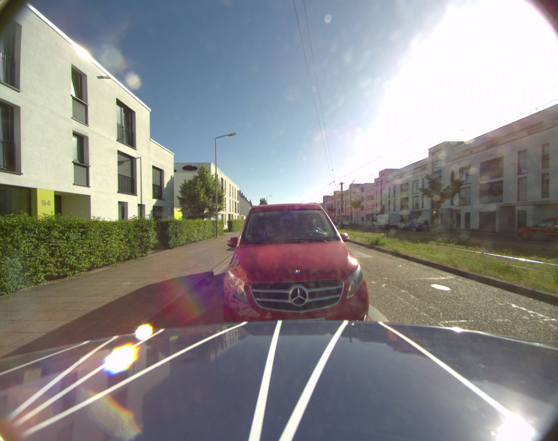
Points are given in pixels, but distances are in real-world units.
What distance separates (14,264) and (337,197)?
80881mm

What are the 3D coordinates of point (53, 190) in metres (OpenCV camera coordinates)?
(-8.94, -1.26, 7.74)

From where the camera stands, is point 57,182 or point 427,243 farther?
point 427,243

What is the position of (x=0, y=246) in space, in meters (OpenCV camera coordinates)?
(-5.25, 0.45, 3.68)

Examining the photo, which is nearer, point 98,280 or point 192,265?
point 98,280

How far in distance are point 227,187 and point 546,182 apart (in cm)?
3845

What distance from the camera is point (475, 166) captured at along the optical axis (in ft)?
82.2

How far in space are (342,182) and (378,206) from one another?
2434 cm

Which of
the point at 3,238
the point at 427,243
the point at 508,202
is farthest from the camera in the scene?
the point at 508,202

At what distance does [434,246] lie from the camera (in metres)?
11.5

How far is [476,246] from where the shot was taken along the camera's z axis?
1092cm

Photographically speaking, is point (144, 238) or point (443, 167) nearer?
point (144, 238)

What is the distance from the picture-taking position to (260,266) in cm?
248

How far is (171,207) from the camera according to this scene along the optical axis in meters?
16.2

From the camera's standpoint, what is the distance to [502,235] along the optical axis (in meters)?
18.0

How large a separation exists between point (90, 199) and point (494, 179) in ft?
121

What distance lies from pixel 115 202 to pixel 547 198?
3501cm

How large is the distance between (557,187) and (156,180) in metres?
34.5

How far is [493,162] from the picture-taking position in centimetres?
2412

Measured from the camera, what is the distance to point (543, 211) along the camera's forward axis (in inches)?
772

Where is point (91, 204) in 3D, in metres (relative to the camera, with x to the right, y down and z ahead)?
(-8.94, -0.84, 9.29)

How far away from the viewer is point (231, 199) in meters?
37.7

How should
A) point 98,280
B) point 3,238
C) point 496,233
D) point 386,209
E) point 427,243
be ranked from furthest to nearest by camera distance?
point 386,209 → point 496,233 → point 427,243 → point 98,280 → point 3,238
